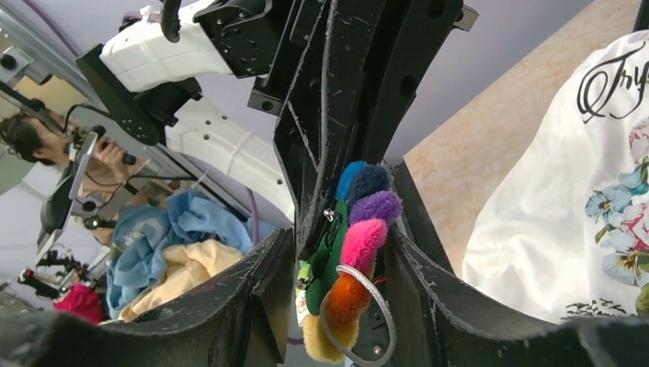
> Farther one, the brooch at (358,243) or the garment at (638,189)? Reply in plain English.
Seen from the camera, of the brooch at (358,243) and the garment at (638,189) the further one is the garment.
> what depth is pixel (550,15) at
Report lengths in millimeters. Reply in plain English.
Measured from the camera, pixel (550,15) is 689 millimeters away.
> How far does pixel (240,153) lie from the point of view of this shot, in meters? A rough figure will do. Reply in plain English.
The camera is separated from pixel (240,153) by 0.48 meters.
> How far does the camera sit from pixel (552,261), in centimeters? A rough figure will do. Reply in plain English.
From the viewpoint of this photo, pixel (552,261) is 36 centimeters away.
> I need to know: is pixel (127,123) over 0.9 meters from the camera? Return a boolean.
false
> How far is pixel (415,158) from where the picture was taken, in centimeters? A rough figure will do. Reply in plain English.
The estimated depth of pixel (415,158) from the camera is 71 centimeters.
